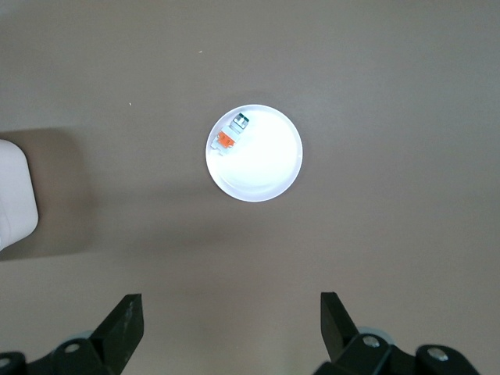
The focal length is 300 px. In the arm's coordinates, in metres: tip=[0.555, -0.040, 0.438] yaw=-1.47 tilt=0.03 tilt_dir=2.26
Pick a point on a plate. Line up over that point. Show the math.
Plate: at (266, 167)
Going straight down, the gripper lands at: (249, 189)
Gap right in the image ≈ 0.031 m
Gap up in the image ≈ 0.043 m
Image right, in the arm's axes = (cos(yaw), sin(yaw)) = (cos(-1.47), sin(-1.47)) = (0.101, -0.995)
Image up, in the arm's axes = (-sin(yaw), cos(yaw)) = (0.995, 0.101)
Move = gap right × image right + gap up × image up = 0.031 × (0.101, -0.995) + 0.043 × (0.995, 0.101) = (0.046, -0.027) m
Target = tip + move = (0.555, -0.040) + (0.046, -0.027) = (0.601, -0.067) m
Length of the move = √(0.046² + (-0.027)²) = 0.053 m
Lined up already (within 0.02 m)? 0.053 ≥ 0.02, so no
